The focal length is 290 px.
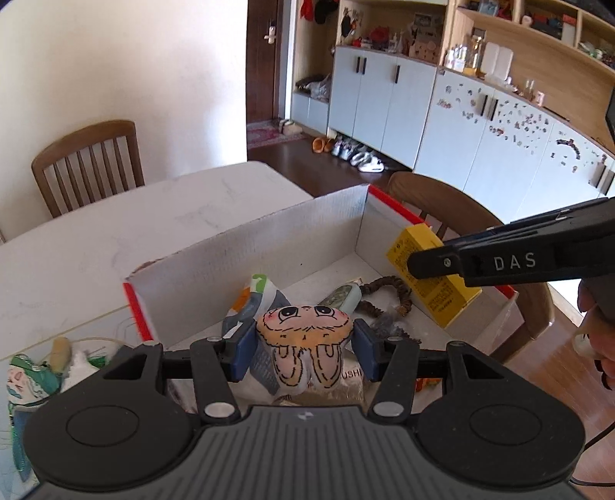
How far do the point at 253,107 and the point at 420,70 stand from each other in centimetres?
187.2

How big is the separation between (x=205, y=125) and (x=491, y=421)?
134.5 centimetres

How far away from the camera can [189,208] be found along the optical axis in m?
0.46

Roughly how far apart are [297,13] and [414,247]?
306.8 cm

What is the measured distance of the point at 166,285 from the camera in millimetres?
228

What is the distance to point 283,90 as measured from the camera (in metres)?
2.72

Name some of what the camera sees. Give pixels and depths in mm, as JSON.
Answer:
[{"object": "rabbit-faced plush toy", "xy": [304, 339], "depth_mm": 127}]

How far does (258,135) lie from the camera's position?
2669 millimetres

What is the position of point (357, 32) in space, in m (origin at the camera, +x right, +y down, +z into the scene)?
(0.459, -1.961, 1.933)

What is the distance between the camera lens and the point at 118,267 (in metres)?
0.35

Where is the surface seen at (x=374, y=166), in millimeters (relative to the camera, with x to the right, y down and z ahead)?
(557, -716, 2180)

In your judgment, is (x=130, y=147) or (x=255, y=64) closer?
(x=130, y=147)

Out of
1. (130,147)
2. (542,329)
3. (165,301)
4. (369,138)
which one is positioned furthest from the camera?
(369,138)

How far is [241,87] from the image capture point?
1.11 m

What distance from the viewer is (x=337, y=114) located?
2.34m

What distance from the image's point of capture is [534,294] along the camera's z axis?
1.175 ft

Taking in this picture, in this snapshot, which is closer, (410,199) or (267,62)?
(410,199)

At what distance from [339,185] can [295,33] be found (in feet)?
5.74
